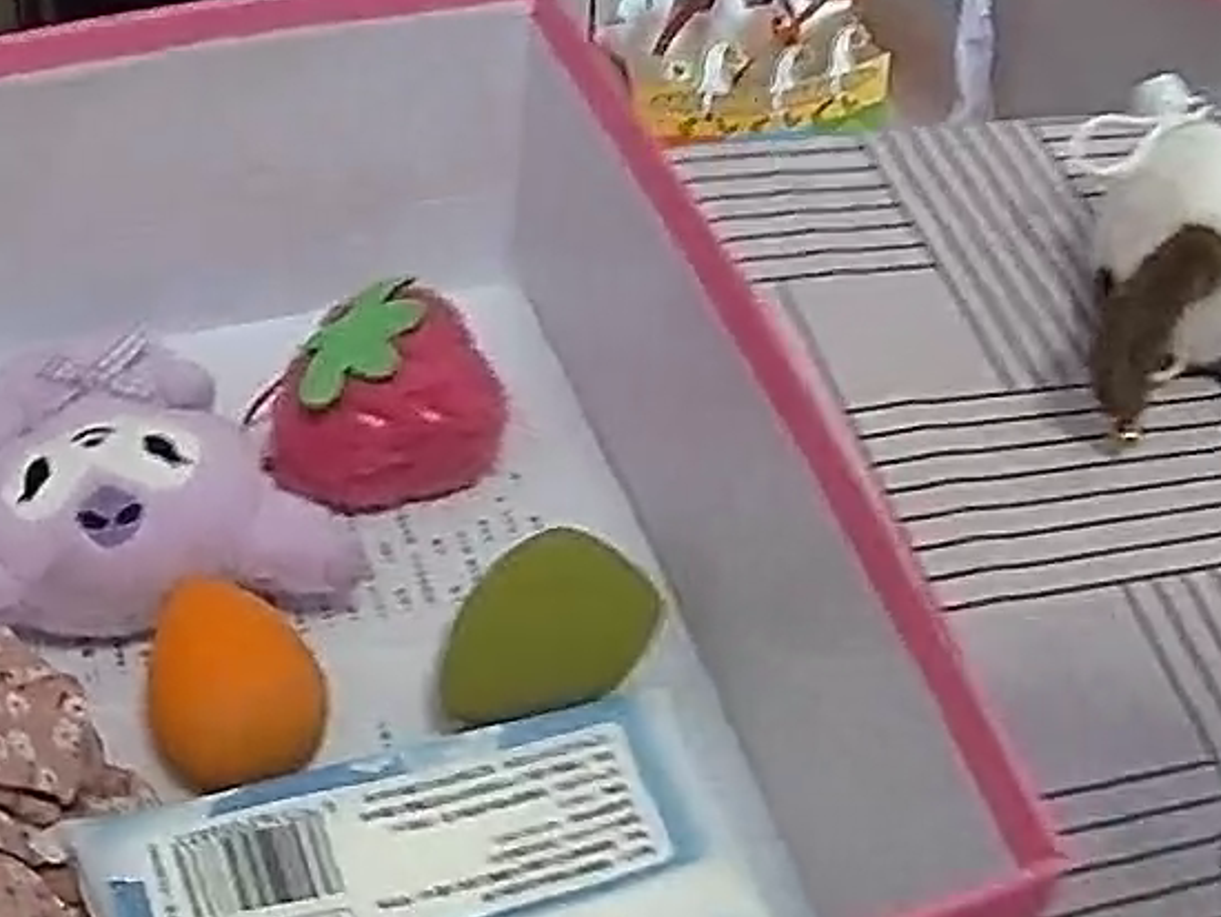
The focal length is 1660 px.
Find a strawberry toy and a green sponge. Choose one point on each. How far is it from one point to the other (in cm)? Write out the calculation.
Strawberry toy: at (389, 402), depth ≈ 41.3 cm
Green sponge: at (547, 625), depth ≈ 37.2 cm
Gap in the image plane ≈ 6.6 cm
Depth gap = 41.3 - 37.2 = 4.1 cm
Straight-line distance = √(gap in the image plane² + depth gap²) = √(6.6² + 4.1²) = 7.8 cm
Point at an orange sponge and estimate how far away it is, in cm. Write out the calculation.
Position in the image: (234, 680)
Edge pixels: (147, 686), (327, 686)
Size in pixels = 327 - 147 = 180 px
Actual size ≈ 4.0 cm
Depth = focal length · actual size / size in pixels = 1660 · 4.0 / 180 = 36.9 cm
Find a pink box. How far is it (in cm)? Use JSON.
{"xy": [895, 589], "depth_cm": 28.4}
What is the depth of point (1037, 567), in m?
0.428
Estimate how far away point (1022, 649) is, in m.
0.410
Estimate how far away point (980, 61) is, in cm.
135.9
